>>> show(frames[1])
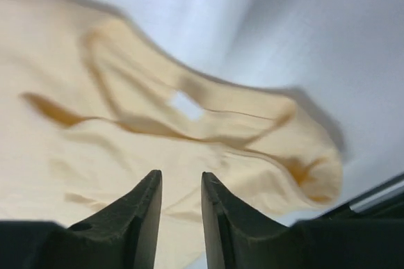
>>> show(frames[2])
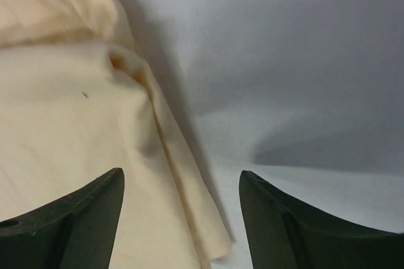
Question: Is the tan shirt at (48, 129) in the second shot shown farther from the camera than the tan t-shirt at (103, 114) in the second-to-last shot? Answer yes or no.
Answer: No.

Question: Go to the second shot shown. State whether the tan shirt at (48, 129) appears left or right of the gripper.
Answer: Left.

